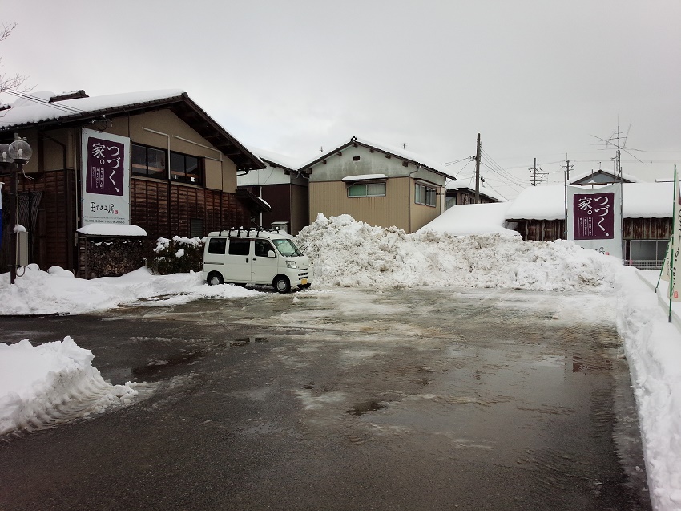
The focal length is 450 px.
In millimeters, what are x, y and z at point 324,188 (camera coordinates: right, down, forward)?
(-946, -4026, 27422)

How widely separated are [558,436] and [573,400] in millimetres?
1155

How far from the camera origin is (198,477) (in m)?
3.36

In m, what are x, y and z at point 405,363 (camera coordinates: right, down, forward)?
(0.94, 1.56, 6.55)

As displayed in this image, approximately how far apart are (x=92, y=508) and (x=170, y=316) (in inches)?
324

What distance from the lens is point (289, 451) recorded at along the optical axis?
12.4 feet

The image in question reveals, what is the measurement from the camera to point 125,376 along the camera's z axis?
19.7ft

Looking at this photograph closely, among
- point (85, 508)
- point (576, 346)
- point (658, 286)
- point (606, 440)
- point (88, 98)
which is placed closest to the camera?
point (85, 508)

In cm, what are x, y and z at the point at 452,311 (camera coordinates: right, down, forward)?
(279, 140, 1129)

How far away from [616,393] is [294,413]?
3.76 metres

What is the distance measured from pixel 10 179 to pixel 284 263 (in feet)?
36.6

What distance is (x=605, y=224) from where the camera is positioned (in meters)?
20.6

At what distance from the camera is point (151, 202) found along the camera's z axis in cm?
1848

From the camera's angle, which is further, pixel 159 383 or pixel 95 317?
pixel 95 317

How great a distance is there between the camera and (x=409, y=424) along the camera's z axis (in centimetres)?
436

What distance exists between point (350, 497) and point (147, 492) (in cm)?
143

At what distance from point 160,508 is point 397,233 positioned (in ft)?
62.4

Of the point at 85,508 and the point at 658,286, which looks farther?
the point at 658,286

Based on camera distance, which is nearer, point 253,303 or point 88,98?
point 253,303

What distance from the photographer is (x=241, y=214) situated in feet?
77.8

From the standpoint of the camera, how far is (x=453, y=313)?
36.2 feet

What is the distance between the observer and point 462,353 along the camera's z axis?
7.15 m

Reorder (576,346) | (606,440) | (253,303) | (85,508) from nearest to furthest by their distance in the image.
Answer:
(85,508)
(606,440)
(576,346)
(253,303)
